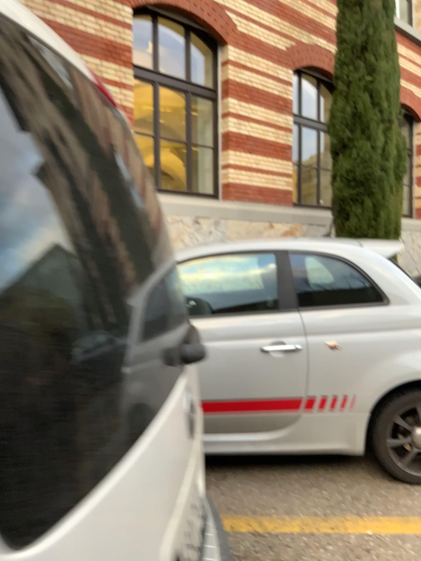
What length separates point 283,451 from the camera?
2814mm

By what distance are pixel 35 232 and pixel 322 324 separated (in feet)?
8.00

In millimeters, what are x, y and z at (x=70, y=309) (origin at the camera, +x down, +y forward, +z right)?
(37, 501, -148)

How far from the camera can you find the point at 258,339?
2.75 meters

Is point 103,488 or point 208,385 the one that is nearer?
point 103,488

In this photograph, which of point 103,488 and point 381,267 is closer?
point 103,488

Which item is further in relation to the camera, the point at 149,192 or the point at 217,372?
the point at 217,372

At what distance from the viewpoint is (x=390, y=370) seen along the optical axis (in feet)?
8.87

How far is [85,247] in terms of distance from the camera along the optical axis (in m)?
0.56

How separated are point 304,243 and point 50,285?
99.3 inches

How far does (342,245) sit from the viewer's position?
3021 millimetres

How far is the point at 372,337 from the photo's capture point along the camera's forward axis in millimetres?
2729

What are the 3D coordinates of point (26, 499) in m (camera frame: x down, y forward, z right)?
(0.20, 0.42, -0.16)

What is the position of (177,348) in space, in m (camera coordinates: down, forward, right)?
(0.15, 0.94, -0.06)

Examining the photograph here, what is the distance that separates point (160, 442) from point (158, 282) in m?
0.29

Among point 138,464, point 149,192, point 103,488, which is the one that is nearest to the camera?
point 103,488

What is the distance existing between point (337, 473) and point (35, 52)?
284 centimetres

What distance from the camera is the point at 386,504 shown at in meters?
2.51

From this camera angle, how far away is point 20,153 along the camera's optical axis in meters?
0.51

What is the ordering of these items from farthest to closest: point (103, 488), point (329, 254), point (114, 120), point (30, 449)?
point (329, 254)
point (114, 120)
point (103, 488)
point (30, 449)

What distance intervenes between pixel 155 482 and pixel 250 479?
2246mm

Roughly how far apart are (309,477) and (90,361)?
103 inches

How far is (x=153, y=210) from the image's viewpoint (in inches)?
39.1
